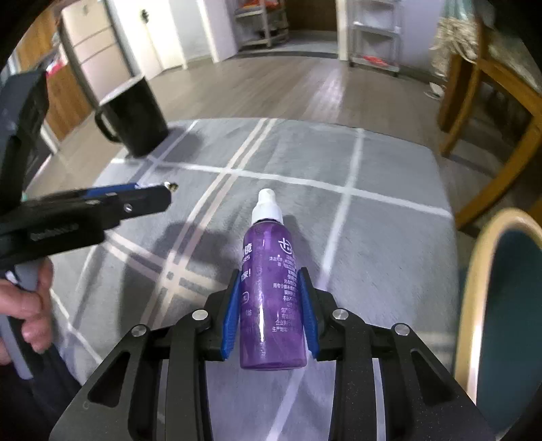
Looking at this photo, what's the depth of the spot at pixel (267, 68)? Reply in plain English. 108.2 cm from the camera.
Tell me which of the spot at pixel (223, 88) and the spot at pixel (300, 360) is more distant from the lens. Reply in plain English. It would be the spot at pixel (223, 88).
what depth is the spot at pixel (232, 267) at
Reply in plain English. I'd estimate 15.9 cm.
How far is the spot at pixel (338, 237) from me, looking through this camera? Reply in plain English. I'd say 16.0 cm.
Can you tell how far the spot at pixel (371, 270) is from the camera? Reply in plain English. Close to 14.1 cm.
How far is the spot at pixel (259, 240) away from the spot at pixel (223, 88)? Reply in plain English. It comes to 117.1 cm.
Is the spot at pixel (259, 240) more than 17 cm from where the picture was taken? No.
